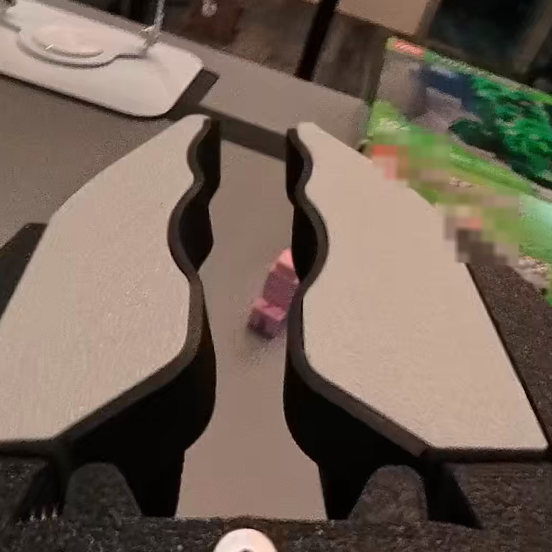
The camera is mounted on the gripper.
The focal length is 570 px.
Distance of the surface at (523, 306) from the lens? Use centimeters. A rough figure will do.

8

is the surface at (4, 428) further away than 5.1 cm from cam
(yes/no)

yes

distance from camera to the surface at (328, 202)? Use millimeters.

99

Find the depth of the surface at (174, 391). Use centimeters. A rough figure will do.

7

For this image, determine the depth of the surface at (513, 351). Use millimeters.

78

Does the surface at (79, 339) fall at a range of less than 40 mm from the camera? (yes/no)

no

